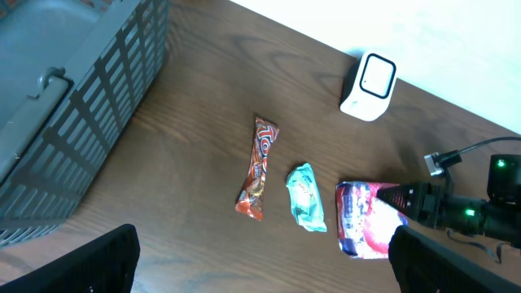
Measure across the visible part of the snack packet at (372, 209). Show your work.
Physical size ≈ 13.0 cm
Edge pixels: (372, 183), (372, 258)
Apparent size = 258 - 183 = 75 px
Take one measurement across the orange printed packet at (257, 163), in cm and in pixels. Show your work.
Physical size ≈ 17.4 cm
Edge pixels: (248, 215), (266, 121)
Apparent size = √((266 - 248)² + (215 - 121)²) = 96 px
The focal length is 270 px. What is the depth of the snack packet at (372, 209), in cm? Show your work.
Depth = focal length · physical size / apparent size = 270 · 13.0 / 75 = 46.8 cm
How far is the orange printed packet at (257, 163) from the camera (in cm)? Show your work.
Depth = focal length · physical size / apparent size = 270 · 17.4 / 96 = 48.9 cm
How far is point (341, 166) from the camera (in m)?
0.544
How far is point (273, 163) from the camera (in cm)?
50.5
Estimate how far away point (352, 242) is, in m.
0.461
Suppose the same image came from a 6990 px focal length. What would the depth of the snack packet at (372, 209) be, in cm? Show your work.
Depth = focal length · physical size / apparent size = 6990 · 13.0 / 75 = 1211.6 cm
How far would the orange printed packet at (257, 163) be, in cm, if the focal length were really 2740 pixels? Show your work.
Depth = focal length · physical size / apparent size = 2740 · 17.4 / 96 = 496.6 cm
